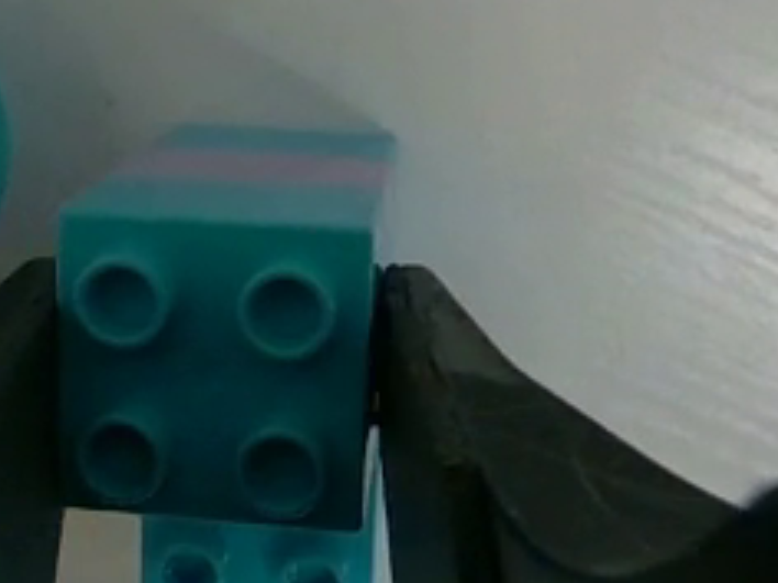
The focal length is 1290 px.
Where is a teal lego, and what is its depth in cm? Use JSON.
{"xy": [215, 261], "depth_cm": 12.4}
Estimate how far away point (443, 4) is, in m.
0.17
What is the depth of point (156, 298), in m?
0.12
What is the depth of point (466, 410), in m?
0.10
